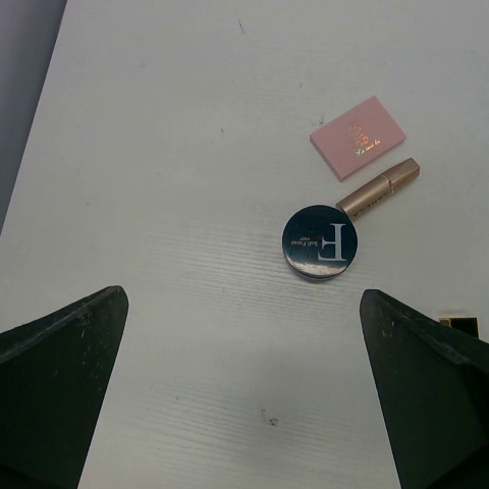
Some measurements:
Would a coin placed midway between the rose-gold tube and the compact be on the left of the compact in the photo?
no
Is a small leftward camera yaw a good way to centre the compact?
no
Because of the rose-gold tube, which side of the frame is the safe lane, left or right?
left
